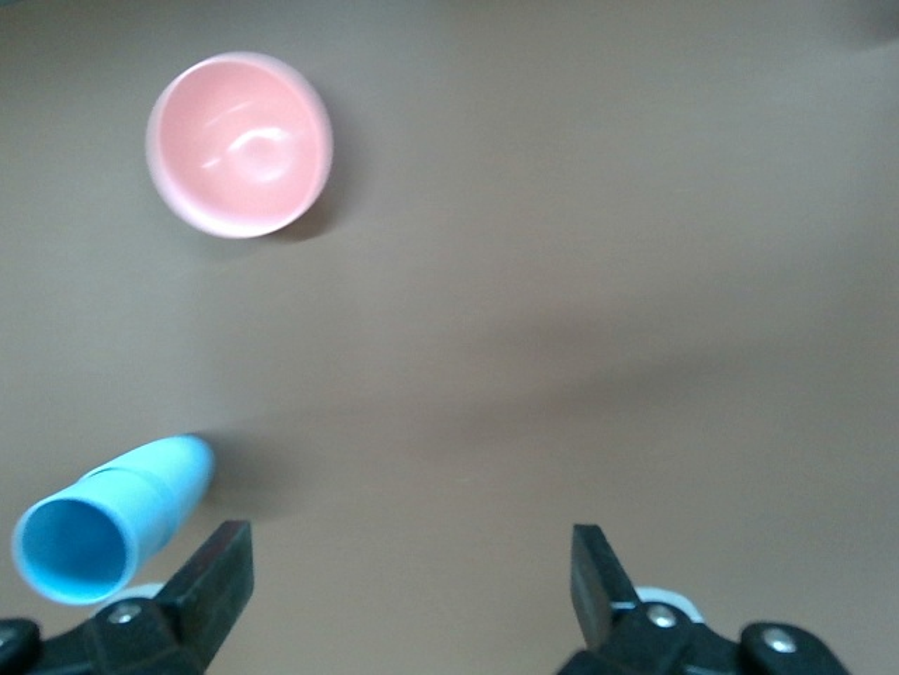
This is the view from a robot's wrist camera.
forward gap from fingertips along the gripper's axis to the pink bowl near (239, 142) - 321mm.
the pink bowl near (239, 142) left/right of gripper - Left.
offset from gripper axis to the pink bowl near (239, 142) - Left by 168mm / up by 191mm.
